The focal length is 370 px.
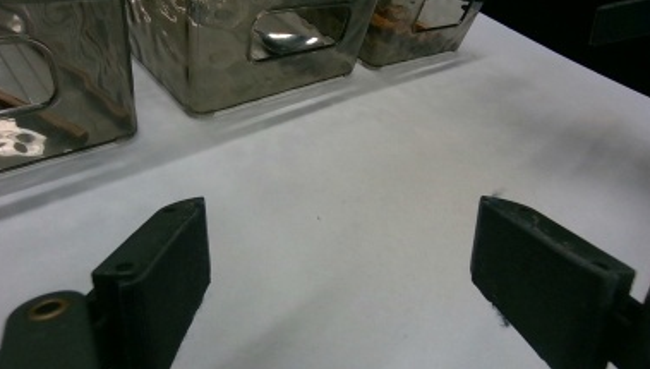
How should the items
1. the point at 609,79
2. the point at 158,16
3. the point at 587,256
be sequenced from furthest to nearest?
the point at 609,79 → the point at 158,16 → the point at 587,256

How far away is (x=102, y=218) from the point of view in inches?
6.29

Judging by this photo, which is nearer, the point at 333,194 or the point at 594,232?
the point at 333,194

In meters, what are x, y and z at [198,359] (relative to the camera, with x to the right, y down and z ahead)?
(-0.046, 0.063, 0.130)

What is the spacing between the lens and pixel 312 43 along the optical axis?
276 mm

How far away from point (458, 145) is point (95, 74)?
233 millimetres

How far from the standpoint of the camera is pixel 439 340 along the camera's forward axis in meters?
0.161

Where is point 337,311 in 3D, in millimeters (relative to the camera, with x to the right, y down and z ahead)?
(5, 54, 158)

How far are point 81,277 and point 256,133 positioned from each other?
4.87 inches

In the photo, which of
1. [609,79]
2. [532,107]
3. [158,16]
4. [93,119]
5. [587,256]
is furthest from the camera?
[609,79]

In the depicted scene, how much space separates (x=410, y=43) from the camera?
1.109ft

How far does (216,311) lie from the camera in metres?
0.144

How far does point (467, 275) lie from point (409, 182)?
66 mm

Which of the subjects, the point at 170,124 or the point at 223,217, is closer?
the point at 223,217

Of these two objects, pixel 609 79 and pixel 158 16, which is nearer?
pixel 158 16

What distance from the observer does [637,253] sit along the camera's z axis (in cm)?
24.1

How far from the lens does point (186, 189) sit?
0.603 feet

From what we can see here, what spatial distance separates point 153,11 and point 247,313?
0.561ft

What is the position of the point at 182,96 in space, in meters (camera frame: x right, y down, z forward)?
(-0.085, -0.052, 0.220)

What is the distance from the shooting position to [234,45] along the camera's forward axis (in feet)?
0.669

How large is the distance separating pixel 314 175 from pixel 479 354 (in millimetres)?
120

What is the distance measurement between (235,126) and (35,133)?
0.333 feet

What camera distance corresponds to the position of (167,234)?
3.02 inches
